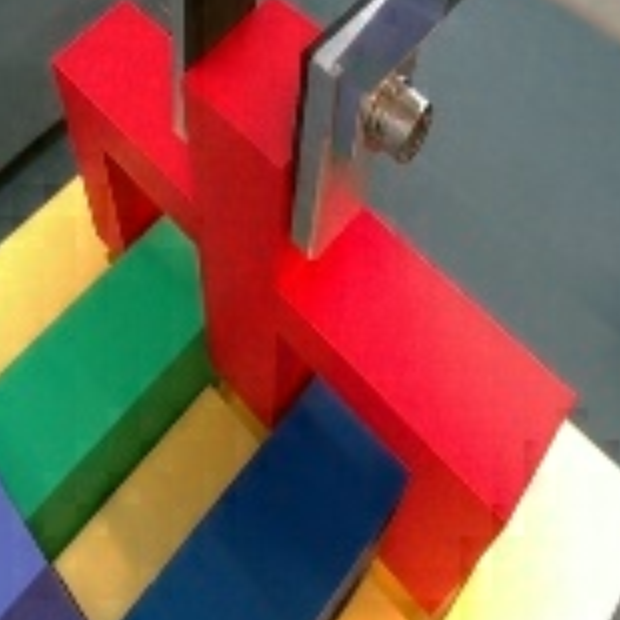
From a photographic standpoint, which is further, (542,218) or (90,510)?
(542,218)

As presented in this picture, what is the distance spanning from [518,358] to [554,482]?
8.3 centimetres

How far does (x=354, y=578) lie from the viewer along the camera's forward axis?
19.2cm

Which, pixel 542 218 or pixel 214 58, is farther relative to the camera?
pixel 542 218

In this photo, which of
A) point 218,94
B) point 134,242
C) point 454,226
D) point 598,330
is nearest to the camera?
point 218,94

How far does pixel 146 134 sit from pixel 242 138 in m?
0.053

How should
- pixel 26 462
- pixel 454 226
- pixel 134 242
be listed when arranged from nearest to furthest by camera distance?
pixel 26 462
pixel 134 242
pixel 454 226

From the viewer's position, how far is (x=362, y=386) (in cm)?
14.9

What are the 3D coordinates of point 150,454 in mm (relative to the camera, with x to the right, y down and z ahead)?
(-55, 37, 212)

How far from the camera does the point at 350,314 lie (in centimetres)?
15.3

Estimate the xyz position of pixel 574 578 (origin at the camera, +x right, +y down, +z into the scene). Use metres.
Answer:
(0.081, 0.062, 0.207)

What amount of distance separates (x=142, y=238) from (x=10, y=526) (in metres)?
0.107

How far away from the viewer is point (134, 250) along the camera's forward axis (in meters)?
0.215

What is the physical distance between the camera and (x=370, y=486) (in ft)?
0.609

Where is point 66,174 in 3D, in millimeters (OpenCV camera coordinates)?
(-136, -57, 335)

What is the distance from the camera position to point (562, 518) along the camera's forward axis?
216 mm

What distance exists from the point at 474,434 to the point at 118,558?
0.116 meters

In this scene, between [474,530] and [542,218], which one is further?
[542,218]

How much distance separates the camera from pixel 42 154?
340 millimetres

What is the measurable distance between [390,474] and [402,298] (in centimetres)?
4.9

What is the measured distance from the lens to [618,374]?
0.305m

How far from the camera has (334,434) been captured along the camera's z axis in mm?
192
